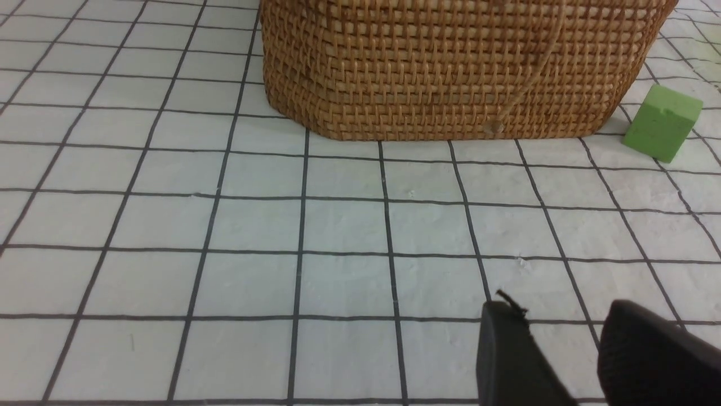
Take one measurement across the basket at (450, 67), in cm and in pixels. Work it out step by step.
Physical size ≈ 25.0 cm
Edge pixels: (263, 70), (639, 70)
Size in pixels = 639 − 263 = 376 px
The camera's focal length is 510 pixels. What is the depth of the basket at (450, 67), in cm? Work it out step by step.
Depth = focal length × physical size ÷ size in pixels = 510 × 25.0 ÷ 376 = 33.9 cm
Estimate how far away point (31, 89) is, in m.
0.351
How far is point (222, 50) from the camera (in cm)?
41.1
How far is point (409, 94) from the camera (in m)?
0.321
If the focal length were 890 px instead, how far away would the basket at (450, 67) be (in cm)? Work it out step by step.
Depth = focal length × physical size ÷ size in pixels = 890 × 25.0 ÷ 376 = 59.2 cm
